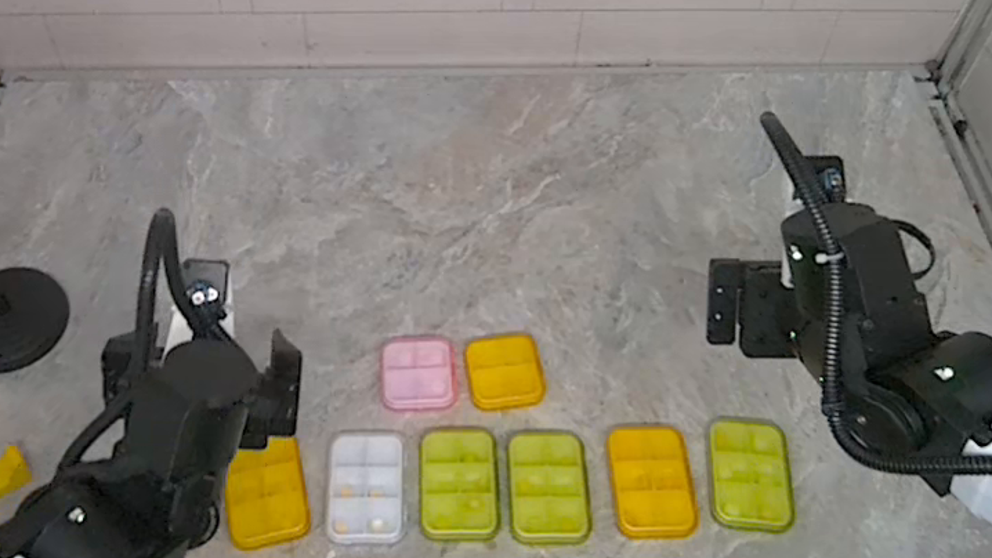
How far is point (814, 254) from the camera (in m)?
0.594
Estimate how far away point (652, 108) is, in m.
1.199
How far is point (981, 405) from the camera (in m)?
0.543
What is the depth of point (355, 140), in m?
1.170
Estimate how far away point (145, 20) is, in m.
1.212
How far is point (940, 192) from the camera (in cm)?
112.0
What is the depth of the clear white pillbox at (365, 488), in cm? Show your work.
Edges: (365, 430), (365, 547)
Physical size ≈ 10.0 cm
Apparent size = 547 - 430 = 117 px
Focal length ≈ 1020 px
Depth = focal length · physical size / apparent size = 1020 · 10.0 / 117 = 87.2 cm
